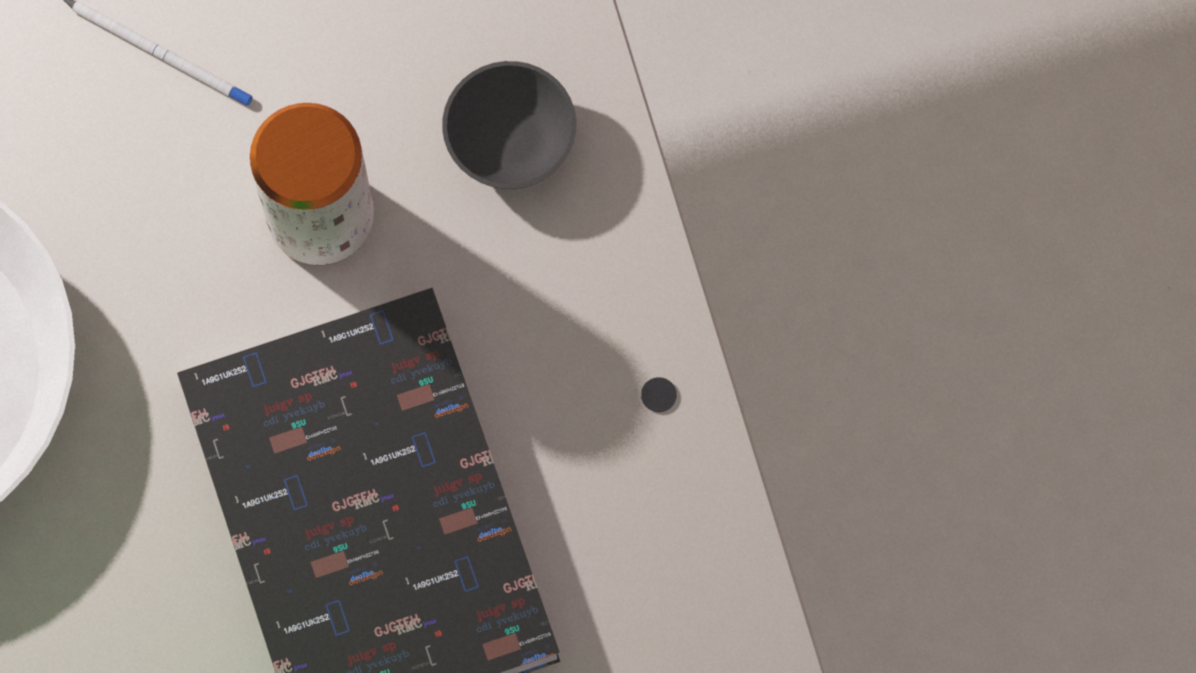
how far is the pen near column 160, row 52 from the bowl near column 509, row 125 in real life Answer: 0.22 m.
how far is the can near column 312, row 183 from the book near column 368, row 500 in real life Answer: 0.19 m.
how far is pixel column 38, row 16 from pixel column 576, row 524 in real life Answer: 0.47 m.
